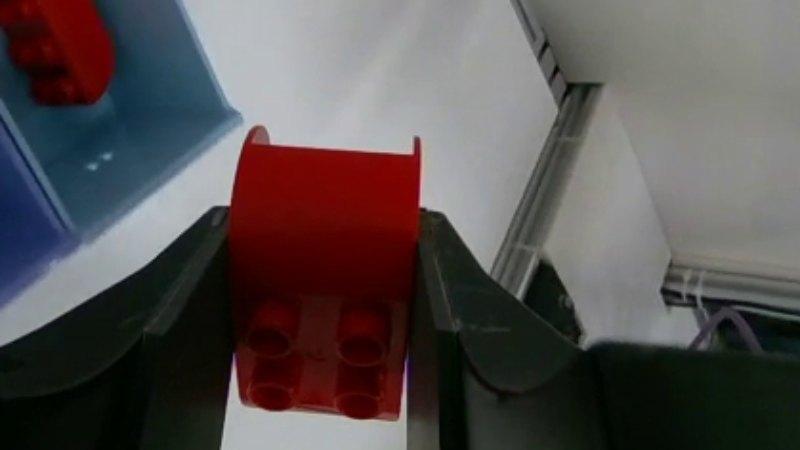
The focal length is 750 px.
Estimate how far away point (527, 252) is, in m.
0.589
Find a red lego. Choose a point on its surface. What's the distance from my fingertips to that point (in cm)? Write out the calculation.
Where the fingertips would meet: at (309, 228), depth ≈ 14.9 cm
Red lego: at (325, 222), depth ≈ 12.4 cm
Ahead = object depth − fingertip depth = 12.4 − 14.9 = -2.5 cm
Right of the fingertips ≈ 0.4 cm
Down from the fingertips ≈ -0.4 cm
Distance = √(ahead² + right² + down²) = √((-2.5)² + 0.4² + (-0.4)²) = 2.6 cm
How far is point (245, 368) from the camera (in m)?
0.137
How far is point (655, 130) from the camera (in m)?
0.700
